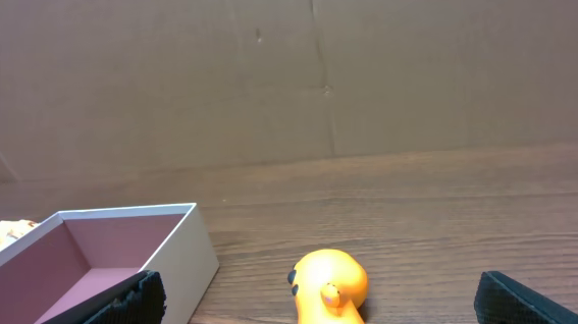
Operator: Where's the orange toy relative to the claw, left or right?
[A] right [B] left
Robot: [A] right
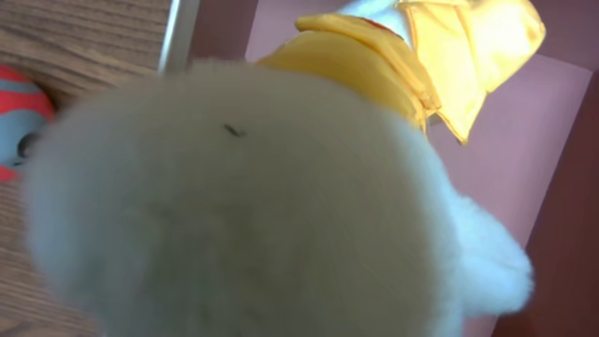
Operator: Where's the red ball relative to the claw, left or right?
[A] right [B] left
Robot: [B] left
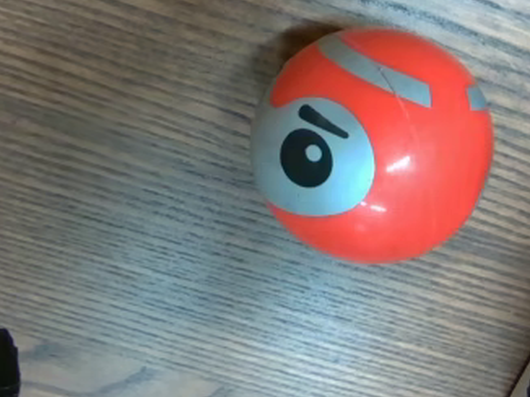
Operator: Where's the orange toy relative to the claw, left or right?
[A] right [B] left
Robot: [A] right
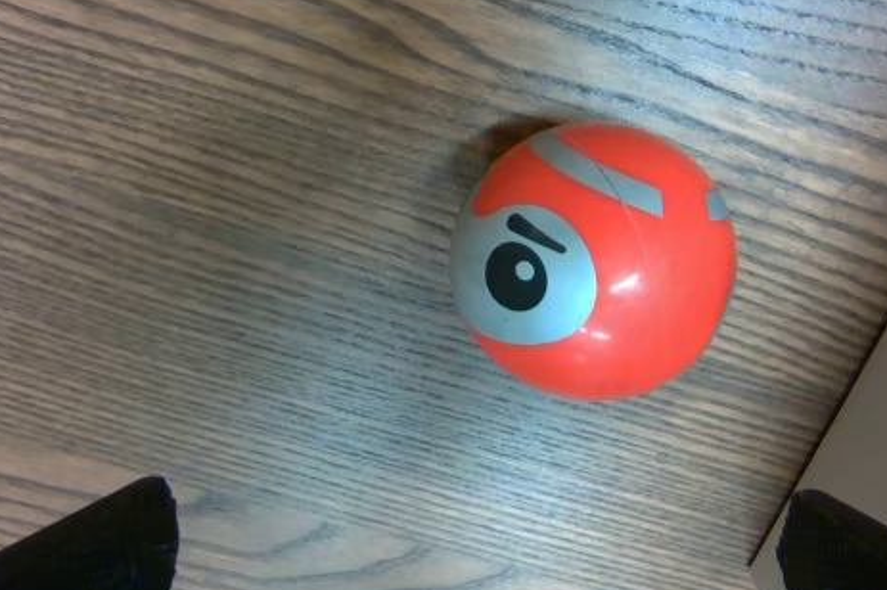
Operator: Where's the orange toy relative to the claw, left or right?
[A] right [B] left
Robot: [A] right
